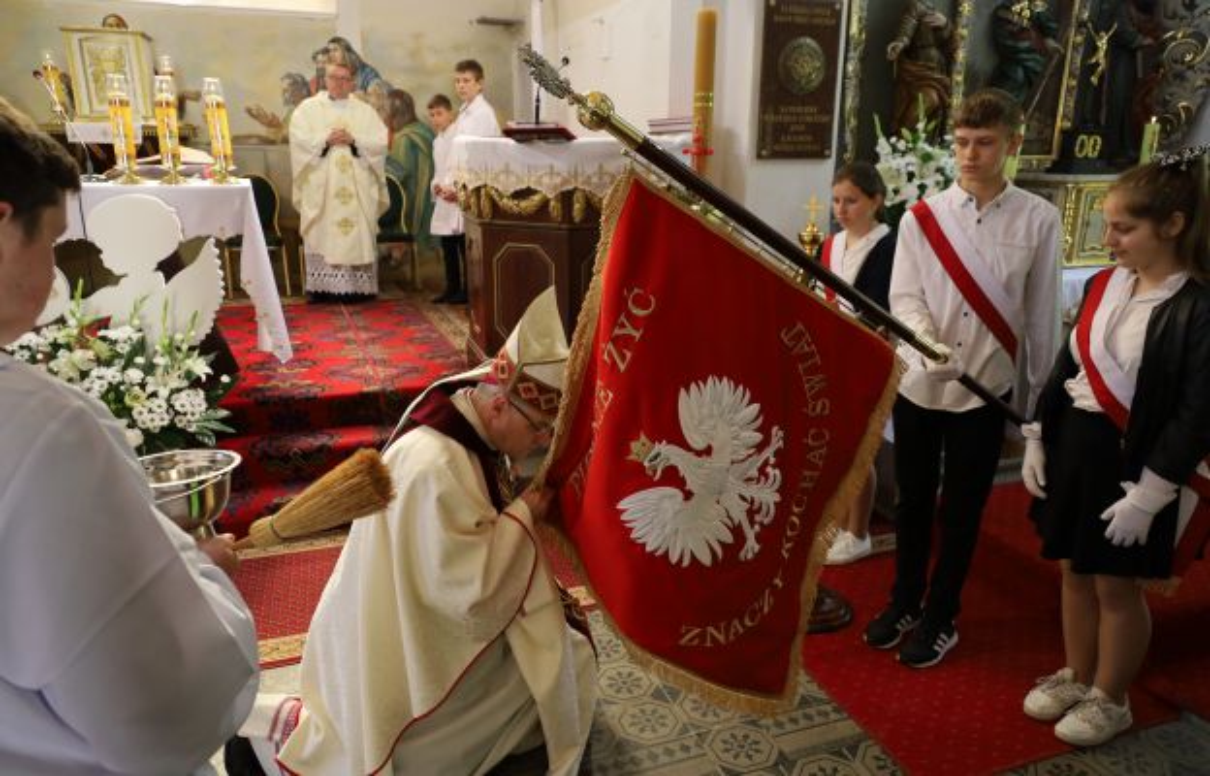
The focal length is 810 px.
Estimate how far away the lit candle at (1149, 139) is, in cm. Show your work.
Endpoints: (1153, 116), (1147, 162)
Actual size ≈ 29.0 cm
Size in the image = sqrt((1153 - 1147)^2 + (162 - 116)^2) = 46 px
Distance = focal length * actual size / size in the image = 810 * 29.0 / 46 = 510.7 cm
